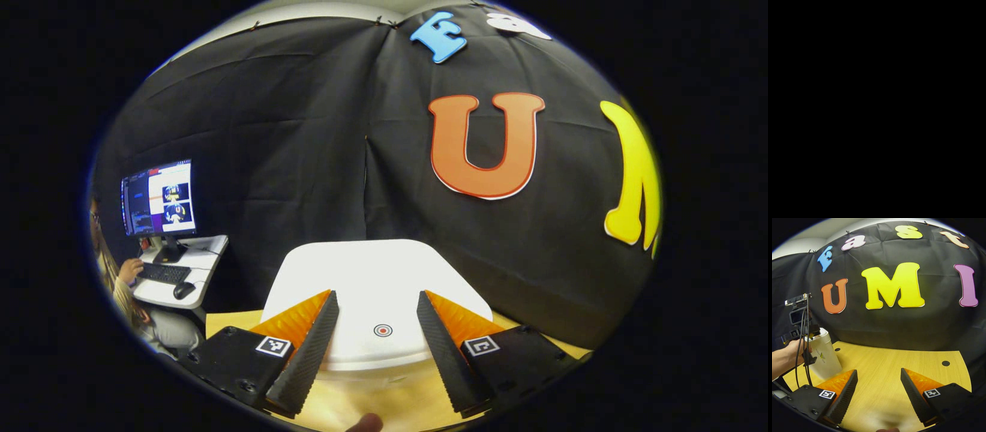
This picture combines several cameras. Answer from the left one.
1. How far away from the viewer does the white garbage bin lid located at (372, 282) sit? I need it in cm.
18.4 centimetres.
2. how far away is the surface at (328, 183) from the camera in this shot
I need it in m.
0.658 metres.
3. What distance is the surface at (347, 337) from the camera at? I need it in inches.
4.6 inches.
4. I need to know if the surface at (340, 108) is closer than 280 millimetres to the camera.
No.
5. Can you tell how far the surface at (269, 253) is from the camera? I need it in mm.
727 millimetres.
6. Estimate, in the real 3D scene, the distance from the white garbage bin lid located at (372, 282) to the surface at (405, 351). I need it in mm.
88 millimetres.
